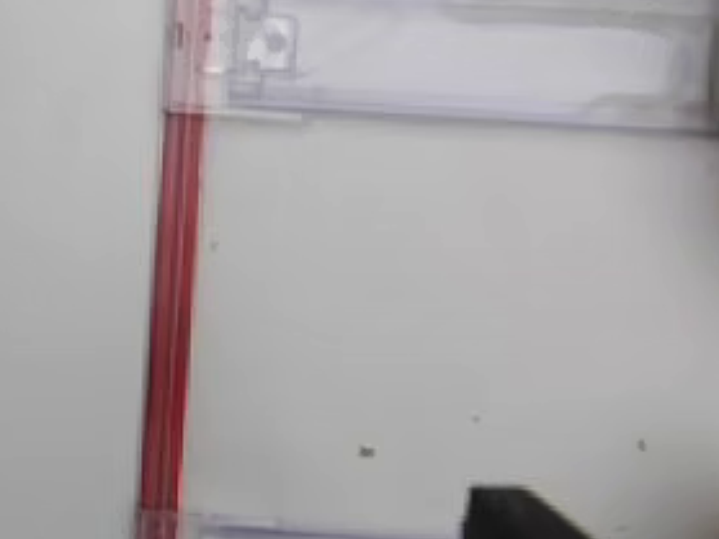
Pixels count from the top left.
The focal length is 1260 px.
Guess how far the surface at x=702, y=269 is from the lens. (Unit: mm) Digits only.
326
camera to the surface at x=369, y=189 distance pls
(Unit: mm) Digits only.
319
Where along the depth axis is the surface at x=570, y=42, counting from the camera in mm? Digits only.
322
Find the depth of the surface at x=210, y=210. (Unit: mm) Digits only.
317
